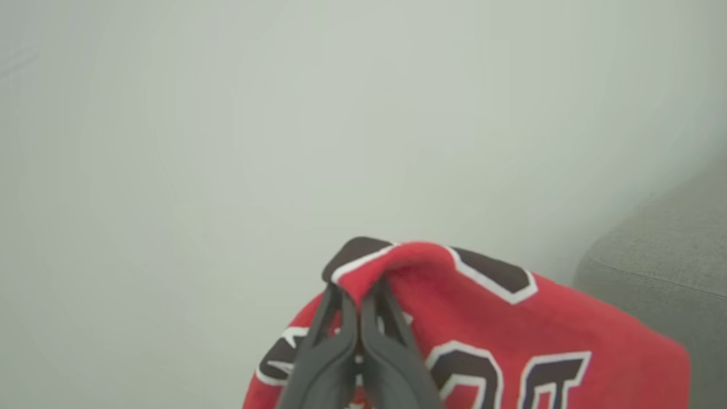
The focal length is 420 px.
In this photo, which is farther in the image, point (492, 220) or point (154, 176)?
point (492, 220)

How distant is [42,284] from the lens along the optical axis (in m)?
0.599

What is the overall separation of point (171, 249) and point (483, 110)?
1.942 feet

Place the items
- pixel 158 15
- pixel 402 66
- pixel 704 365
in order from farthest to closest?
pixel 402 66
pixel 158 15
pixel 704 365

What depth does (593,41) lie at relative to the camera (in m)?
0.830

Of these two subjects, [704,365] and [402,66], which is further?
[402,66]

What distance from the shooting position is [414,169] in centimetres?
75.9

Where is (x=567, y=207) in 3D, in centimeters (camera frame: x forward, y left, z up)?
(86.5, -42.7, -0.7)

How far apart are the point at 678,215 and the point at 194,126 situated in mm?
705

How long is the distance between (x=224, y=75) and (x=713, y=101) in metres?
1.047

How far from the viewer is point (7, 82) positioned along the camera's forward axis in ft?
1.872

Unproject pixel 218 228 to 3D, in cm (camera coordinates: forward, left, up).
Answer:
(66.9, 23.3, -4.0)

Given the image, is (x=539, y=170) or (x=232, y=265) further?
(x=539, y=170)

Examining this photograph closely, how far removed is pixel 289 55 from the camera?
67.5cm

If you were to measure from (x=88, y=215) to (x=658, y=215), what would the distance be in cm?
83.0

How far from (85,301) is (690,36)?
126.6 cm

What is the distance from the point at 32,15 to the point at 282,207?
42.7cm

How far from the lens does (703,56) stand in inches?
36.01

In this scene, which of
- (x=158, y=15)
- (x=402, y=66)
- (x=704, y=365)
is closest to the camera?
(x=704, y=365)

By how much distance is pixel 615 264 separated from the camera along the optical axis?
1.812 ft

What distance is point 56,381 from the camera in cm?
60.7

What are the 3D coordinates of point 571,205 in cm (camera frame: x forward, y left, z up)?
(86.7, -43.5, -0.3)

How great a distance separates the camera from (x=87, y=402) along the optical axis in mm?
620
